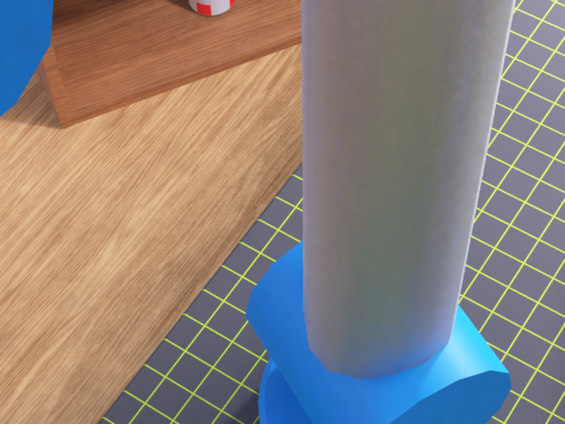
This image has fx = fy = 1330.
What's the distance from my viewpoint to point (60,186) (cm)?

176.2 centimeters.

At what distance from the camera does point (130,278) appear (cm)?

Its depth is about 168.2 centimeters.

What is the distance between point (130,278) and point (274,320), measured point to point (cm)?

The distance is about 96.7 centimeters.

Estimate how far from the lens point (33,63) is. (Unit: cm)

That's 39.2 centimeters.

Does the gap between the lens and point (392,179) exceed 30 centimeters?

Yes.

